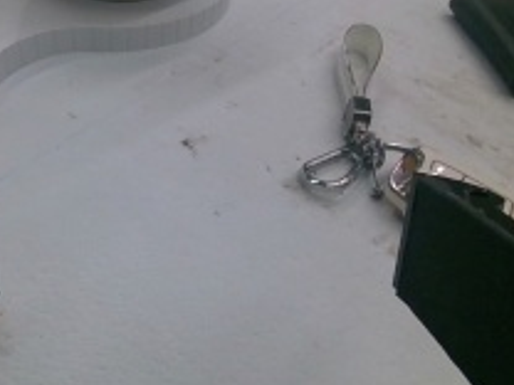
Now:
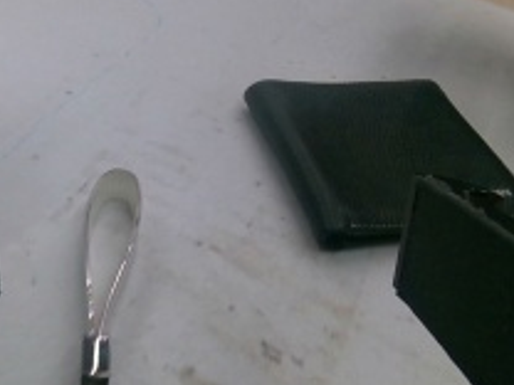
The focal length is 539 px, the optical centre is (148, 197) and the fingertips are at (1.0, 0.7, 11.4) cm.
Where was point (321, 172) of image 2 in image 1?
out of view
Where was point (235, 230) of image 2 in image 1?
[444, 78]
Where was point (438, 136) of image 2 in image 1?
out of view
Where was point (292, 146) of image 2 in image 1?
[493, 30]
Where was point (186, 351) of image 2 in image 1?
[412, 130]
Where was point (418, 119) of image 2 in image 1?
out of view
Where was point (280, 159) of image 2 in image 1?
[478, 43]
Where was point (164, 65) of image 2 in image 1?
out of view
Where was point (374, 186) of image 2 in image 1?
out of view
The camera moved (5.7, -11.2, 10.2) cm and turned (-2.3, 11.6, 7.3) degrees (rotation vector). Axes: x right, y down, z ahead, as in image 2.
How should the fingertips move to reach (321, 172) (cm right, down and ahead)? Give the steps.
Match in image 1: out of view, so can't triangulate
Depth by eye ≈ 23.4 cm
Right of the camera = (x − centre x) × depth ÷ focal length = (321 − 148) × 23.4 ÷ 539 = 7.5 cm
Down from the camera = (y − centre y) × depth ÷ focal length = (172 − 197) × 23.4 ÷ 539 = -1.1 cm
Offset = (right, down, depth) − fingertips = (7.5, -1.1, 23.4) − (1.0, 0.7, 11.4) = (6.5, -1.8, 12.0) cm
Between the fingers? no
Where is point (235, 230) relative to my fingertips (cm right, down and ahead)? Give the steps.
Match in image 1: (444, 78)
Lens distortion: small
Without the rotation = (444, 78) rotated by (2.3, -11.6, -7.3) degrees = (300, 38)
Disparity in y = 38 − 230 = -192 px
Pixels from centre = 38 − 197 = -159 px
Depth = (focal length × move down − pixels from centre × move ahead) ÷ disparity = (539 × (-11.2) − (-159) × 10.2) ÷ (-192) = (-6036.8 − (-1621.8)) ÷ (-192) = -4415 ÷ (-192) = 23.0 cm
Right of the camera = (x − centre x) × depth ÷ focal length = (235 − 148) × 23.0 ÷ 539 = 3.7 cm
Down from the camera = (y − centre y) × depth ÷ focal length = (230 − 197) × 23.0 ÷ 539 = 1.4 cm
Offset = (right, down, depth) − fingertips = (3.7, 1.4, 23.0) − (1.0, 0.7, 11.4) = (2.7, 0.7, 11.6) cm
Between the fingers? no
